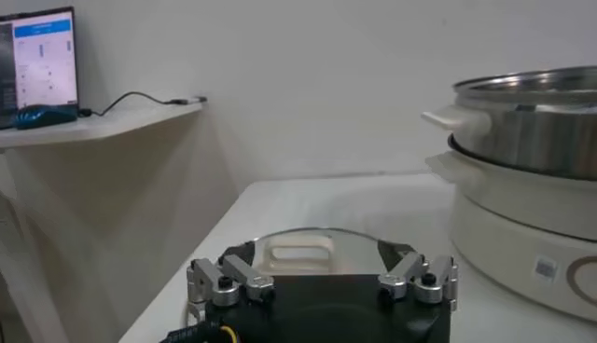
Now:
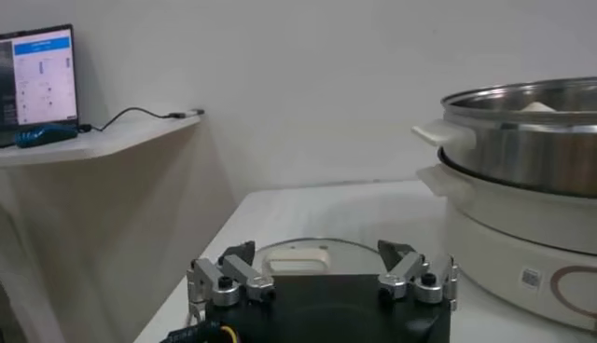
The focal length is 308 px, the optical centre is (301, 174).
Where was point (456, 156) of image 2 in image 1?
[468, 141]
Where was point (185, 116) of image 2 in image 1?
[187, 102]
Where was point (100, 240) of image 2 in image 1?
[99, 228]
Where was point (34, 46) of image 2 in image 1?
[34, 28]
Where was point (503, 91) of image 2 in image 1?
[518, 79]
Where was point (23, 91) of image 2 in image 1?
[23, 75]
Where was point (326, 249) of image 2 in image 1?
[330, 238]
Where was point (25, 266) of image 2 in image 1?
[24, 253]
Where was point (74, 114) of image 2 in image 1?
[74, 98]
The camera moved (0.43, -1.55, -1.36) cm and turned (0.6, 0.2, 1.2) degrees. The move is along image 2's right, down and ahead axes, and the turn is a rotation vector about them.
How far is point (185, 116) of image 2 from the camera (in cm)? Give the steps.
Match in image 1: (187, 102)
Lens distortion: small
Without the rotation = (187, 102) rotated by (-0.6, -0.2, -1.2) degrees = (185, 108)
Disparity in y = 108 - 116 = -8 px, too small to triangulate
Depth ≈ 71.2 cm
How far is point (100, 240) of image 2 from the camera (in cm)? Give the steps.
Match in image 1: (99, 228)
Lens distortion: small
Without the rotation = (99, 228) rotated by (-0.6, -0.2, -1.2) degrees = (98, 236)
Disparity in y = 236 - 240 = -4 px, too small to triangulate
Depth ≈ 92.1 cm
